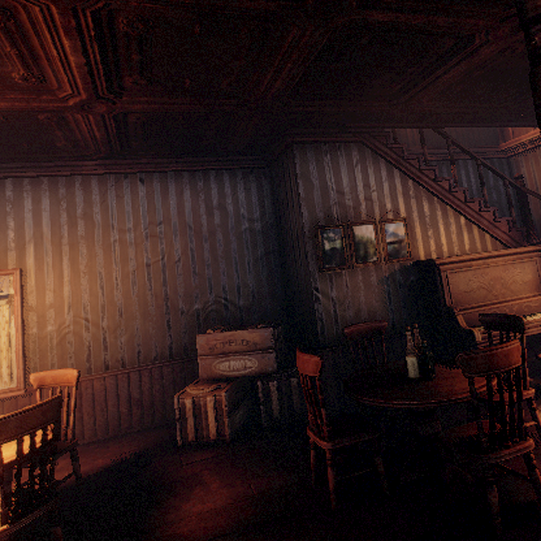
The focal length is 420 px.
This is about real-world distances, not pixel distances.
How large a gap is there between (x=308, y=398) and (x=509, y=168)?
749cm

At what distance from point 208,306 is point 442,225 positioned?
3.92m

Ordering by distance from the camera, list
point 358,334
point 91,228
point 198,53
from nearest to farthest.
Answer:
point 198,53, point 358,334, point 91,228

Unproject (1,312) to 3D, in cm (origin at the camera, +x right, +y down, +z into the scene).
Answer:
(-359, 52, 594)

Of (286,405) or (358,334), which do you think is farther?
(286,405)

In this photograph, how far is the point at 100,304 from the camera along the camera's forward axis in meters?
6.31

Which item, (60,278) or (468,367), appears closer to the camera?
(468,367)

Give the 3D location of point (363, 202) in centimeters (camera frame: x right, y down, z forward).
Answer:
(141, -105, 609)

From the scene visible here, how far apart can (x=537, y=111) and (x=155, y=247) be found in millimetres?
5383

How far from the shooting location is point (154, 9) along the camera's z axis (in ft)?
9.39

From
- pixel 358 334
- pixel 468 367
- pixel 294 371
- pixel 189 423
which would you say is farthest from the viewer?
pixel 294 371

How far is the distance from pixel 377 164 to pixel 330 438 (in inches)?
162

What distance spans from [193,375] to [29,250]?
2951 millimetres

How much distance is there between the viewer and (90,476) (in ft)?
16.6

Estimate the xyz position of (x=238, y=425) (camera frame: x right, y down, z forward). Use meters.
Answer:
(-0.38, 1.93, 5.67)

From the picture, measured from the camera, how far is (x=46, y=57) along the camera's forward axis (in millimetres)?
3369

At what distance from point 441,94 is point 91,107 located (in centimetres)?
423

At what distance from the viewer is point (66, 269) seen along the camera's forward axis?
6.20 meters

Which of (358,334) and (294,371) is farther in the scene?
(294,371)

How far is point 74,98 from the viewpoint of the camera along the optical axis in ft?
13.6

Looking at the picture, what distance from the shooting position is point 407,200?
6.30 m

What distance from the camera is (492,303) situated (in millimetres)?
5895

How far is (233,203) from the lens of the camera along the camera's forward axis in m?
6.88
